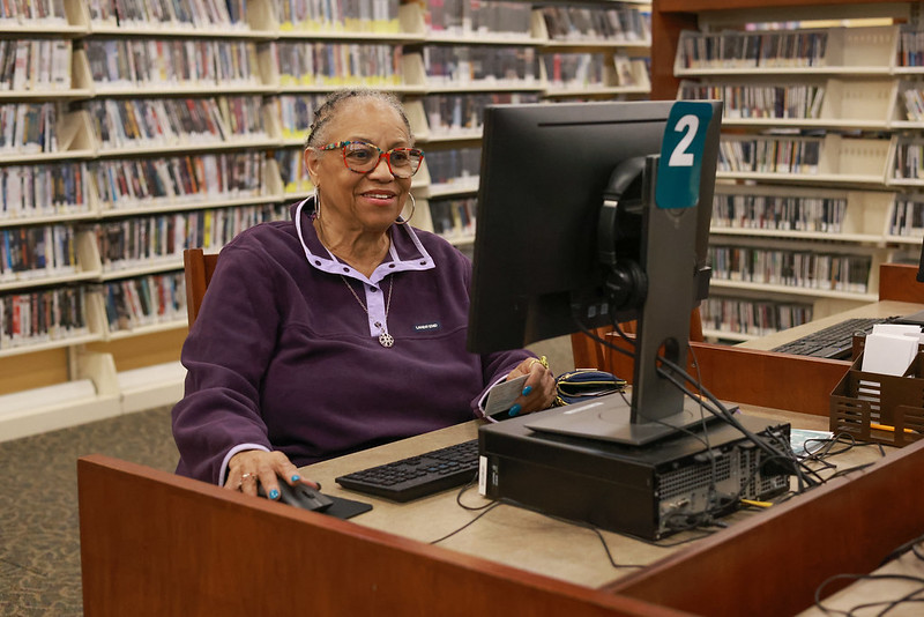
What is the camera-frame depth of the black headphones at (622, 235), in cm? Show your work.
Edge pixels: (622, 162), (621, 311)
Actual size across the view ≈ 19.7 cm
Apparent size = √((622 - 621)² + (311 - 162)²) = 149 px
Focal length ≈ 1100 px
Distance = focal length × actual size / apparent size = 1100 × 19.7 / 149 = 145.4 cm
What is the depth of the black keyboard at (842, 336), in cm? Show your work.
Edge pixels: (772, 350), (896, 316)
Actual size across the view ≈ 28.8 cm
Apparent size = √((896 - 772)² + (350 - 316)²) = 129 px
Distance = focal length × actual size / apparent size = 1100 × 28.8 / 129 = 245.6 cm
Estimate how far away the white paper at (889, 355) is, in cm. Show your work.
Edge pixels: (862, 353), (916, 353)
Actual size across the view ≈ 9.6 cm
Apparent size = 916 - 862 = 54 px
Distance = focal length × actual size / apparent size = 1100 × 9.6 / 54 = 195.6 cm
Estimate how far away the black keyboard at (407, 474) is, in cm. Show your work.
Edge pixels: (336, 483), (478, 444)
Actual size across the view ≈ 21.5 cm
Apparent size = √((478 - 336)² + (483 - 444)²) = 147 px
Distance = focal length × actual size / apparent size = 1100 × 21.5 / 147 = 160.9 cm
